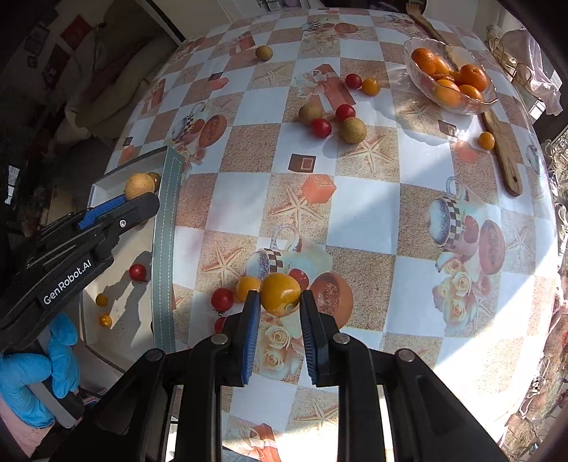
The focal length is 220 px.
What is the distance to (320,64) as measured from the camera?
219 millimetres

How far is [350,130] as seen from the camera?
17.2 centimetres

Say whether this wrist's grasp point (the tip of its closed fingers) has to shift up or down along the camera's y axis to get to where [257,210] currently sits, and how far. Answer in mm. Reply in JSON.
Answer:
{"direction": "up", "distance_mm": 68}

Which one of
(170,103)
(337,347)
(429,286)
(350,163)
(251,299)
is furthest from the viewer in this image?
(170,103)

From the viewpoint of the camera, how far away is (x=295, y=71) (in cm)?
22.9

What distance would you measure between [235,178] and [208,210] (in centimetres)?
4.5

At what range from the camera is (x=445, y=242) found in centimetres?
15.2

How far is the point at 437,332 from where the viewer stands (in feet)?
0.467

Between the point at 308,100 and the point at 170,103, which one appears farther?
the point at 170,103

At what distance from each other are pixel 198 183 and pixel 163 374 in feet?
0.720

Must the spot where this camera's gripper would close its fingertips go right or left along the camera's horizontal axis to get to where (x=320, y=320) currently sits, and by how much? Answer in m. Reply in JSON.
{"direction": "right", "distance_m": 0.018}

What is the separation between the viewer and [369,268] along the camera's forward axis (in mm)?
171

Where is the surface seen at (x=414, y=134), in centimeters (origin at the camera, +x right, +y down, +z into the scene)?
(14.0, -11.2, 17.3)

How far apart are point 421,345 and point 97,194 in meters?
0.503

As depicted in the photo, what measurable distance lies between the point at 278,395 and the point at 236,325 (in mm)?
137

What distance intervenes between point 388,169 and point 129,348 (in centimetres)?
39.1

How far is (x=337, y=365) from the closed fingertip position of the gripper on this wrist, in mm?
64

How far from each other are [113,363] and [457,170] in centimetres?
52.1

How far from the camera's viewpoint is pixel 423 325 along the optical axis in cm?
14.8

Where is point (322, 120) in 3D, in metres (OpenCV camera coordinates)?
(0.043, -0.119, 0.187)

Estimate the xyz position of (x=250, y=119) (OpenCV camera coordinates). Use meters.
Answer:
(-0.033, -0.149, 0.232)

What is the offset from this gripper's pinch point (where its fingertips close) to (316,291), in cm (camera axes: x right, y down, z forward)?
(3.2, 0.5, 5.2)

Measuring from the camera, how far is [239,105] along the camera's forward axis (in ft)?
0.798

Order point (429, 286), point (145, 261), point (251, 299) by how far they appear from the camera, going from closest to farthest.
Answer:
point (251, 299) → point (429, 286) → point (145, 261)

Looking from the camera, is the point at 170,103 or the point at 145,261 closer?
the point at 145,261

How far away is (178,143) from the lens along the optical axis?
265 mm

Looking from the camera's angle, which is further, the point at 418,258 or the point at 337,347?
the point at 418,258
